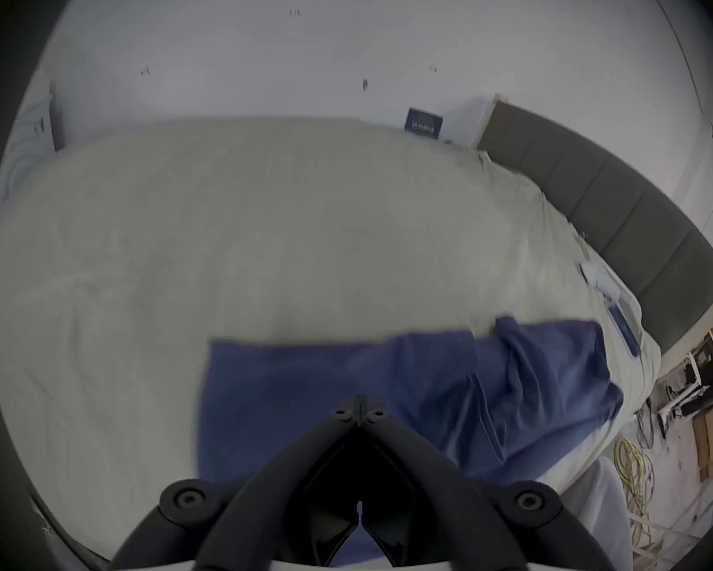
Give me the range from the camera to the surface at (530,255). Reply in plain English.
=> Measured from the camera, the surface at (530,255) is 15 inches away.
How much depth separates the surface at (359,306) from the surface at (310,109)? Reply in plain English.
=> The depth of the surface at (310,109) exceeds that of the surface at (359,306) by 24 inches.
which is nearer, the surface at (319,372) or the surface at (345,216)
Reply in plain English.
=> Looking at the surface at (319,372) and the surface at (345,216), what sits nearer the lens is the surface at (319,372).
What's the spatial distance between the surface at (530,255) and the surface at (319,372)? Reply in plain English.
=> Taking depth into account, the surface at (530,255) and the surface at (319,372) are 17 inches apart.
